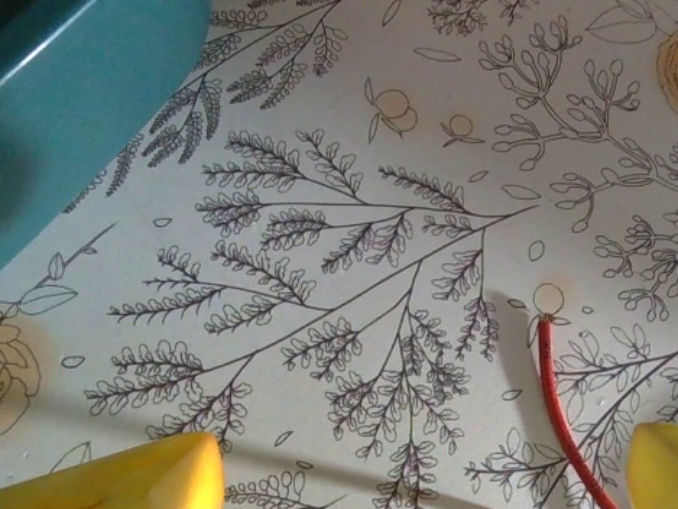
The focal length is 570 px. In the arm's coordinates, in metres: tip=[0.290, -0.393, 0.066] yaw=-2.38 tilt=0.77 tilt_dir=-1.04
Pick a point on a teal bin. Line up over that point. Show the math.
Teal bin: pixel (62, 77)
Going straight down, the gripper lands at: (383, 445)
Offset right in the picture ≈ -0.060 m
Offset up in the picture ≈ 0.057 m
Picture right, in the arm's axes = (cos(yaw), sin(yaw)) = (cos(-2.38), sin(-2.38)) = (-0.724, -0.690)
Picture up, in the arm's axes = (-sin(yaw), cos(yaw)) = (0.690, -0.724)
Move = offset right * picture right + offset up * picture up = -0.060 * (-0.724, -0.690) + 0.057 * (0.690, -0.724) = (0.083, 0.000) m
Goal = tip + move = (0.290, -0.393) + (0.083, 0.000) = (0.373, -0.393) m
Distance to move = sqrt(0.083^2 + 0.000^2) = 0.083 m
Lined up before the move (within 0.02 m)? 0.083 >= 0.02, so no
